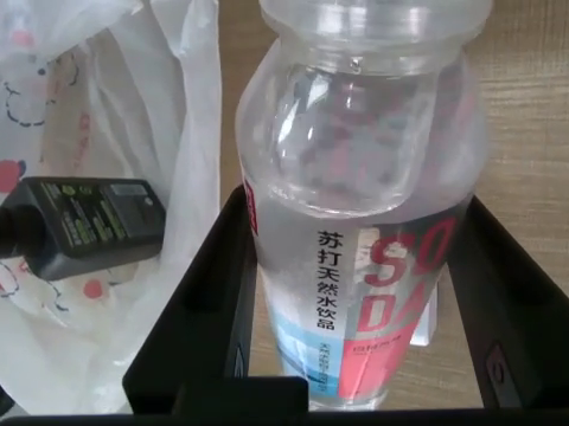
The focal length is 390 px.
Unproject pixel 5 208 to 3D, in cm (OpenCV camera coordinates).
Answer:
(-16.2, -0.2, 23.7)

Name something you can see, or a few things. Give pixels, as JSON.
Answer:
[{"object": "bottle", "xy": [364, 202]}]

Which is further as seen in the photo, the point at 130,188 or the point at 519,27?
the point at 130,188

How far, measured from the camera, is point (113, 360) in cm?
22.8

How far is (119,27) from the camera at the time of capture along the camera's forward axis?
0.982ft

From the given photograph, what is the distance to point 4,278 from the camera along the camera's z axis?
28.7 cm

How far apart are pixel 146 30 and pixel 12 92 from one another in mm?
134

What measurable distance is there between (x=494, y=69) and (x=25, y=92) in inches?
14.07

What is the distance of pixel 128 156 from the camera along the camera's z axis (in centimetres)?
32.9

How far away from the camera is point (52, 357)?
0.844 ft

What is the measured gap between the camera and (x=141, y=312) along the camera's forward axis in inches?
9.55

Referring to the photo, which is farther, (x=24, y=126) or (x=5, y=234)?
(x=24, y=126)

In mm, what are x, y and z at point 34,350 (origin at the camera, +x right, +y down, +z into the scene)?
(-159, 89, 260)

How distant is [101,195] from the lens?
28.0cm

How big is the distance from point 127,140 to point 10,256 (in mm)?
127

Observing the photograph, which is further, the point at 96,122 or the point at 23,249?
the point at 96,122

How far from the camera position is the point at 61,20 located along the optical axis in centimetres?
30.2

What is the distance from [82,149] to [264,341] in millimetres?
238
